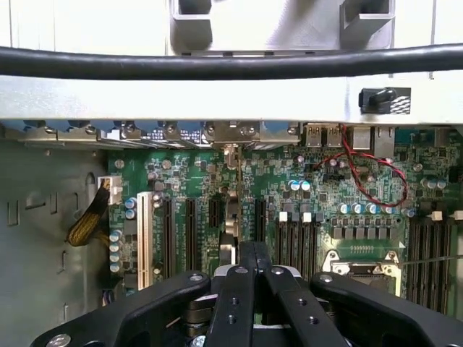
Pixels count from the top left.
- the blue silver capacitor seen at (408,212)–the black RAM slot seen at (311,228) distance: 3.5 in.
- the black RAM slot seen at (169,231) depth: 9.9 in.
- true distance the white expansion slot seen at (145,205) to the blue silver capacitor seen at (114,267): 2.5 in.
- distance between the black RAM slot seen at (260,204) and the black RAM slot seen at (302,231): 1.9 in.
